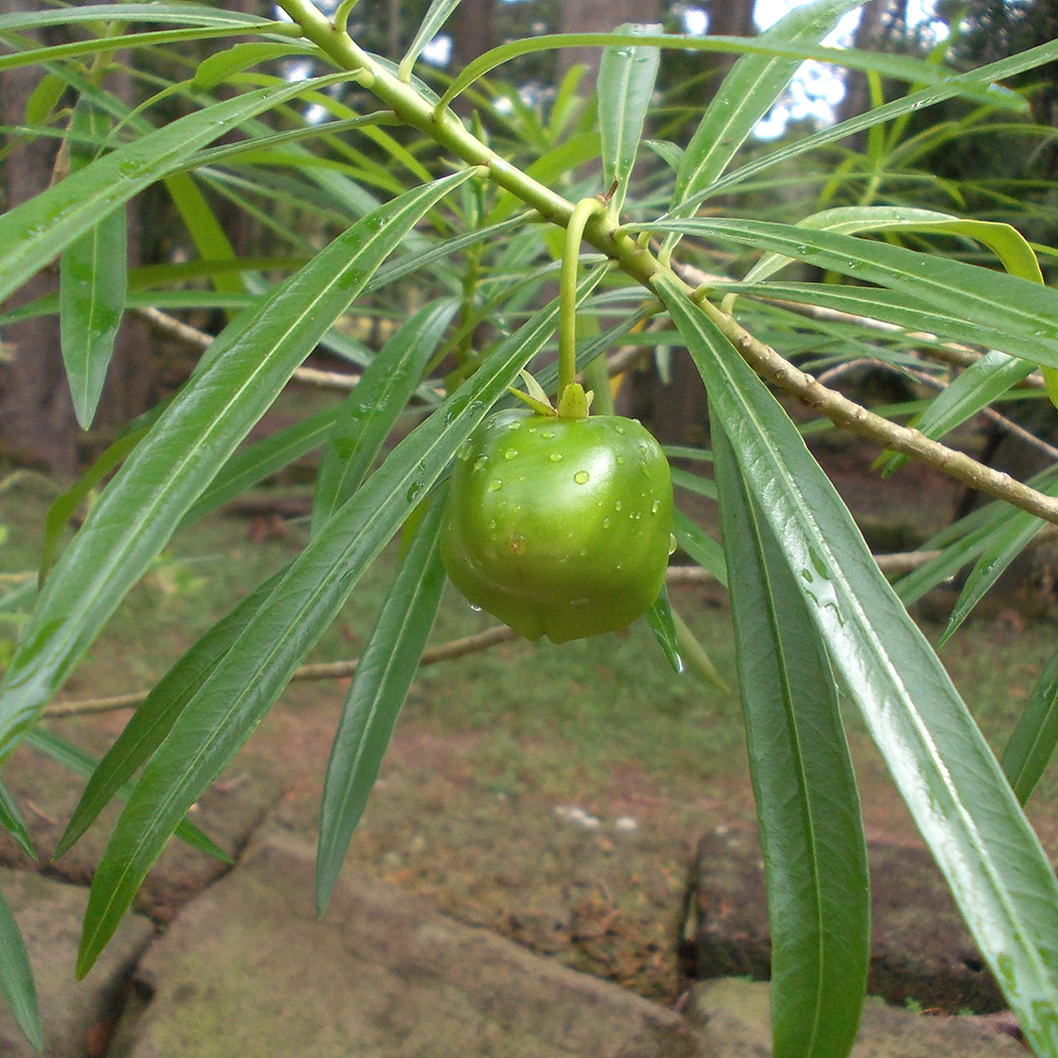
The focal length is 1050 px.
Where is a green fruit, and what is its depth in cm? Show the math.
Location: (558, 524)
Opposite edges: (448, 504), (671, 540)
Span in pixels = sqrt((671 - 448)**2 + (540 - 504)**2) = 226 px
Physical span ~ 3.6 cm
Distance = focal length * physical span / span in pixels = 1050 * 3.6 / 226 = 16.7 cm
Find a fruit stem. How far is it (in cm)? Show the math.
Location: (570, 285)
Opposite edges: (556, 404), (580, 200)
Span in pixels = sqrt((580 - 556)**2 + (404 - 200)**2) = 205 px
Physical span ~ 3.5 cm
Distance = focal length * physical span / span in pixels = 1050 * 3.5 / 205 = 17.9 cm
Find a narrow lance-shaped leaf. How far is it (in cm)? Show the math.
Location: (290, 631)
Opposite edges: (76, 969), (601, 270)
Span in pixels = sqrt((601 - 76)**2 + (969 - 270)**2) = 874 px
Physical span ~ 13.7 cm
Distance = focal length * physical span / span in pixels = 1050 * 13.7 / 874 = 16.5 cm
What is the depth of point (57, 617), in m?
0.132
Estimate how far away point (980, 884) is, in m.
0.131
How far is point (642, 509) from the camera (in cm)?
16.9
